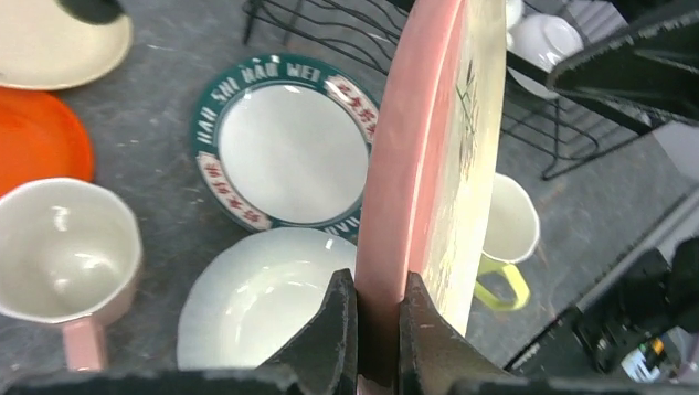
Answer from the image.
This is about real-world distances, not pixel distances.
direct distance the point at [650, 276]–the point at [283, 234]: 42.2 centimetres
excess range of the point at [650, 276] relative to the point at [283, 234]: 11.8 centimetres
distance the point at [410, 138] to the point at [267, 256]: 30.1 centimetres
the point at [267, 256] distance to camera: 39.5 centimetres
